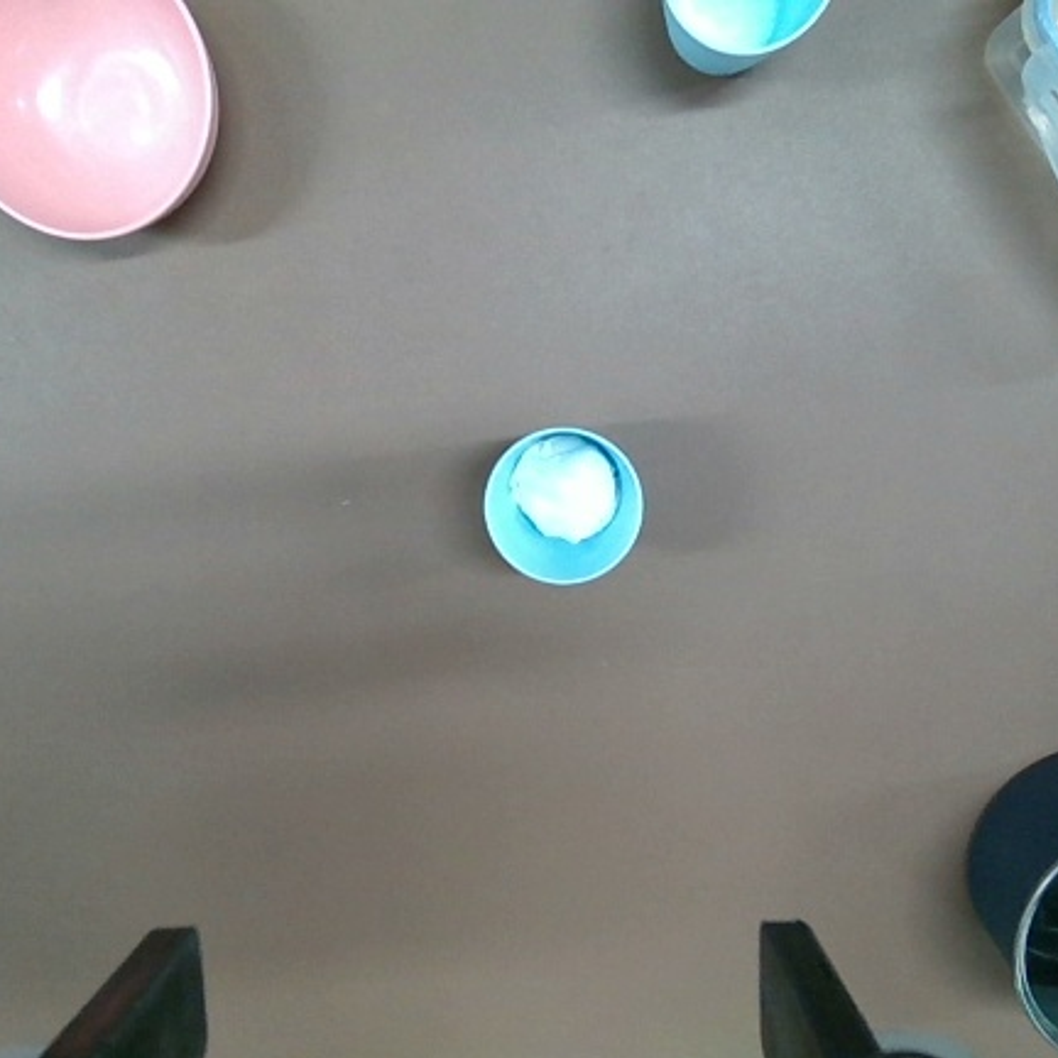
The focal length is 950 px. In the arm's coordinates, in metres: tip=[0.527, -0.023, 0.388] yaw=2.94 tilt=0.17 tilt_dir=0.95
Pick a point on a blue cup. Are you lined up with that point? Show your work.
Blue cup: at (554, 562)
Where the gripper would land: (566, 519)
Offset right in the picture ≈ -0.006 m
Offset up in the picture ≈ -0.022 m
Picture right, in the arm's axes = (cos(yaw), sin(yaw)) = (cos(2.94), sin(2.94)) = (-0.980, 0.200)
Picture up, in the arm's axes = (-sin(yaw), cos(yaw)) = (-0.200, -0.980)
Move = offset right * picture right + offset up * picture up = -0.006 * (-0.980, 0.200) + (-0.022) * (-0.200, -0.980) = (0.010, 0.020) m
New position = tip + move = (0.527, -0.023) + (0.010, 0.020) = (0.537, -0.003) m
Length of the move = sqrt(0.010^2 + 0.020^2) = 0.022 m
Lined up (within 0.02 m)? 0.022 >= 0.02, so no
